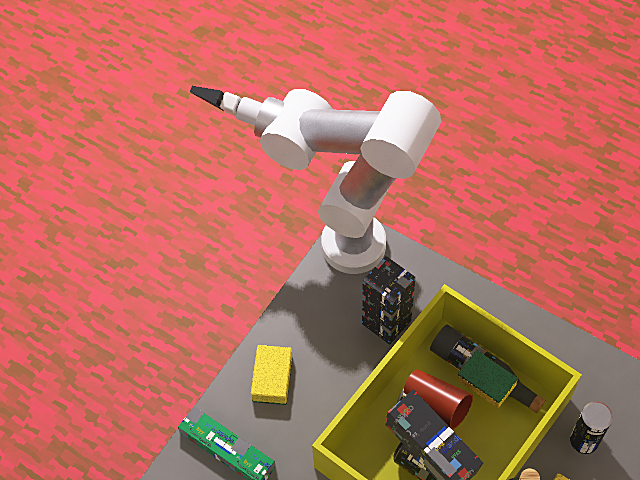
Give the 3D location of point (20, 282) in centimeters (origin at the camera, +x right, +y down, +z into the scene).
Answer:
(-79.3, 11.3, 294.4)

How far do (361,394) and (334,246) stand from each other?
0.365 meters

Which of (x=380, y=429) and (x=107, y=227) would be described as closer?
(x=380, y=429)

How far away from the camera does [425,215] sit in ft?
9.888

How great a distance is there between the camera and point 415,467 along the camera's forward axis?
197.2cm

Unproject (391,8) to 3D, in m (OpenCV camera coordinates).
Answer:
(0.218, -0.704, 3.382)

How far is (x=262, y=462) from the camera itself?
201.3 cm

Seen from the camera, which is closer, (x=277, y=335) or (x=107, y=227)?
(x=277, y=335)

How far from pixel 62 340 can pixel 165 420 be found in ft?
1.170

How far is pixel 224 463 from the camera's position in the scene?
6.710 feet

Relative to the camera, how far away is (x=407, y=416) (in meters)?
1.902

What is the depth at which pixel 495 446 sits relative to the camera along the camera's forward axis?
205.1 cm

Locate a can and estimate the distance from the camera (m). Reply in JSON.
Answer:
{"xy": [591, 427], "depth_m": 1.931}

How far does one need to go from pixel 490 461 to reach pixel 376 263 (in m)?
0.456

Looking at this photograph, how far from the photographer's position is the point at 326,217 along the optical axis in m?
2.106

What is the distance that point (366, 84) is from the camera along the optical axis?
10.631 ft

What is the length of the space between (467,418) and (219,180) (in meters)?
1.255
